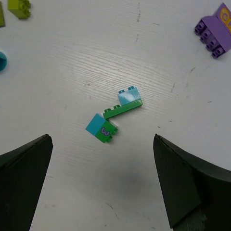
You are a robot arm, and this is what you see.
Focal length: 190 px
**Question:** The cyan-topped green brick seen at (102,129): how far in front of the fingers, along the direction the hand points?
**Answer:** 9.3 cm

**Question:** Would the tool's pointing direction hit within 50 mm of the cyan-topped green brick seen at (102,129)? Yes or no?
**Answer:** No

